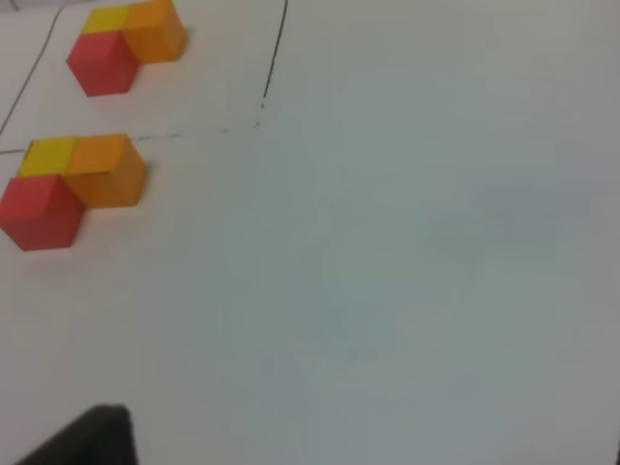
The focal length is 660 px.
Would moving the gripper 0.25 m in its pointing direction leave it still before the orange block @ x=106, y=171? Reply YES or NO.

YES.

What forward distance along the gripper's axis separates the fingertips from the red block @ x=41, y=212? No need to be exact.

0.35 m.

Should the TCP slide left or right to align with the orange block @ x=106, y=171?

Left.

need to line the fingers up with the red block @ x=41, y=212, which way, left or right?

Left.

